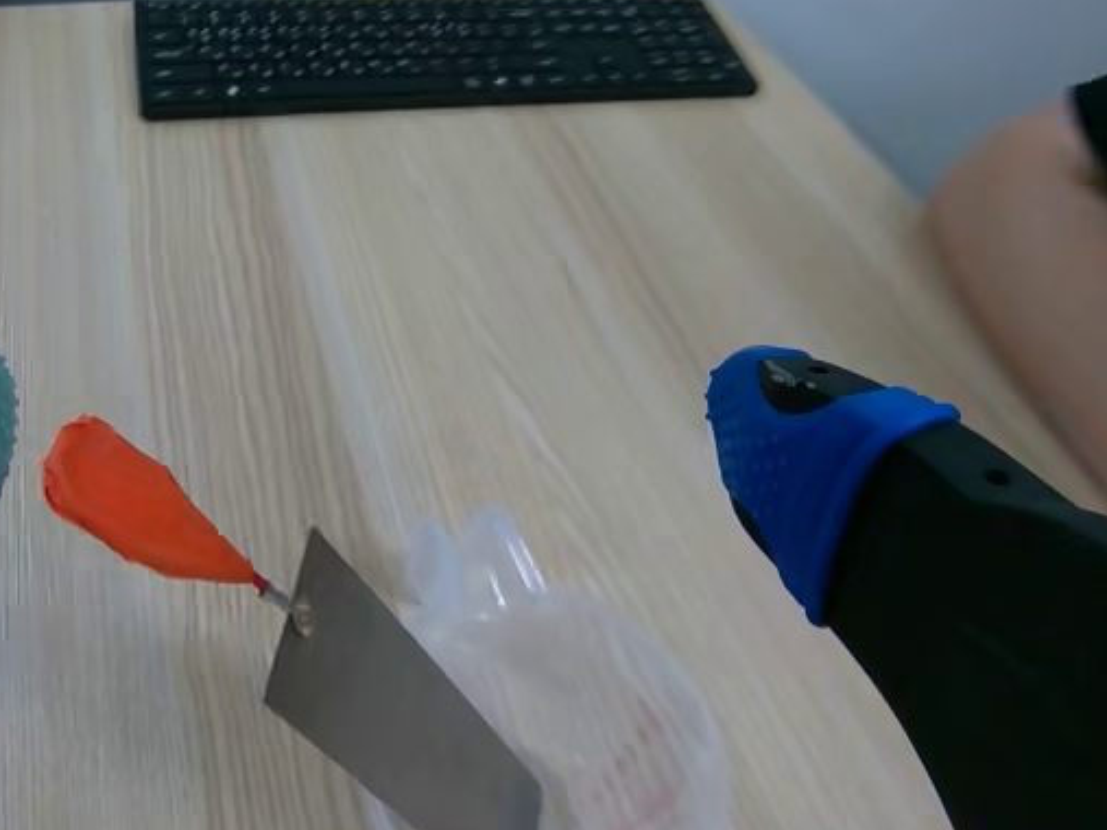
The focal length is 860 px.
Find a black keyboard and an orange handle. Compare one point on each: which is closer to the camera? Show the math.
Black keyboard: pixel (439, 51), depth ≈ 56.3 cm
Orange handle: pixel (134, 503), depth ≈ 15.7 cm
Compare the depths: 15.7 < 56.3
Closer to the camera: orange handle
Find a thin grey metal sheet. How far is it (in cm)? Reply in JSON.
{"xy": [396, 713], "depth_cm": 21.2}
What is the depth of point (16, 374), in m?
0.375
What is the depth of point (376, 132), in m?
0.519
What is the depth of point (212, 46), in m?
0.534
